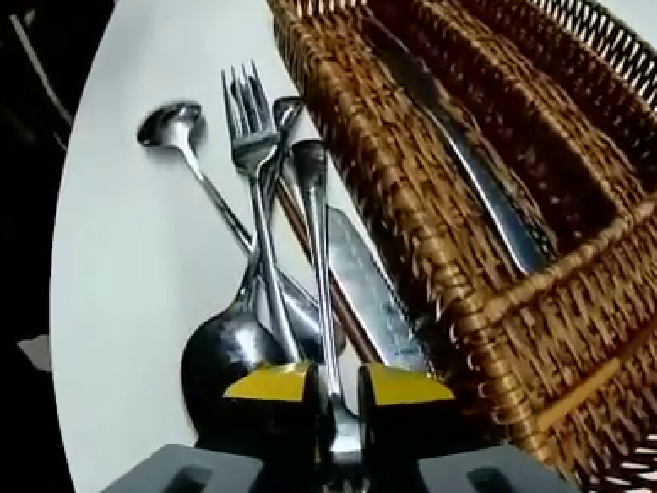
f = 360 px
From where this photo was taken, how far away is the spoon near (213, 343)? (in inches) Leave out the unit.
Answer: 5.1
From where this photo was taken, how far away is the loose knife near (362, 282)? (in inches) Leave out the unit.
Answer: 5.8
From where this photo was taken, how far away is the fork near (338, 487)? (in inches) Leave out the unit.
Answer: 4.2
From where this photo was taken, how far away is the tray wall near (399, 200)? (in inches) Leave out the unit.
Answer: 4.4
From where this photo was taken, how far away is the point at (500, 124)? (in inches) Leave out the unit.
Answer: 6.4
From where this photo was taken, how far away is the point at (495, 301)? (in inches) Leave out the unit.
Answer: 3.7
